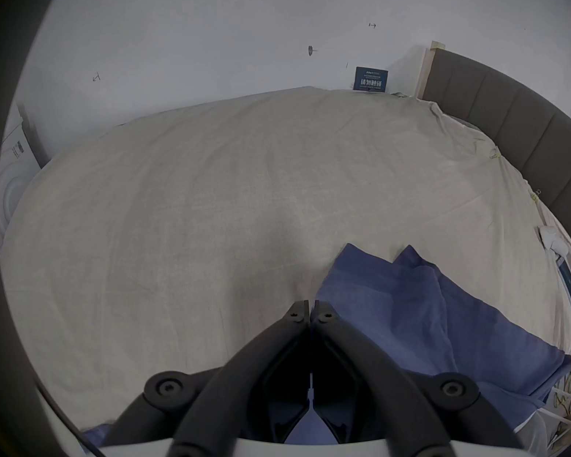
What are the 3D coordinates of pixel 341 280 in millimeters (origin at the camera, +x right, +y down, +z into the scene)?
(68, 66, 245)

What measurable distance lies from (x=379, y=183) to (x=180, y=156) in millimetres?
435

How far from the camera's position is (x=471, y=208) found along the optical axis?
305mm

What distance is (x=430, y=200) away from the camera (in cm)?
32.3

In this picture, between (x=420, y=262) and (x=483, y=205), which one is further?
(x=483, y=205)

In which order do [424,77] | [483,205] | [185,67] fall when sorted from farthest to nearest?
1. [424,77]
2. [185,67]
3. [483,205]

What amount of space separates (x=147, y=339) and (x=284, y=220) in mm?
257

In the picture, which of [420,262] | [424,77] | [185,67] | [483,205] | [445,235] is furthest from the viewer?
[424,77]

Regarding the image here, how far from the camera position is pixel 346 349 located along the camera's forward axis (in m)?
0.067

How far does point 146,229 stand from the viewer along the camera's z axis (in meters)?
0.302

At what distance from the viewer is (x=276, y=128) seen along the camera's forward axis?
48.8 cm

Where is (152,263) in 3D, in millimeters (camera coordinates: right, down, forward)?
(-197, 54, 266)

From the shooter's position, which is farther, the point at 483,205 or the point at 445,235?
the point at 483,205

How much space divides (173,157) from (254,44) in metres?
0.591

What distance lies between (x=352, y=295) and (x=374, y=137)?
41.2 cm

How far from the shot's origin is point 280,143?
17.37 inches

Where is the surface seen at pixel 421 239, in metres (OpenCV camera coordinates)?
(0.212, 0.020, 0.278)

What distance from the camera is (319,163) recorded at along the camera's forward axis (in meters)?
0.391

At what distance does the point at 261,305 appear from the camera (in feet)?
0.776

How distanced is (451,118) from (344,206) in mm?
693

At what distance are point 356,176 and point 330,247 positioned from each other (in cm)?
16.7

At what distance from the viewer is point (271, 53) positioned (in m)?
0.636

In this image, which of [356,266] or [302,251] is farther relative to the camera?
[302,251]
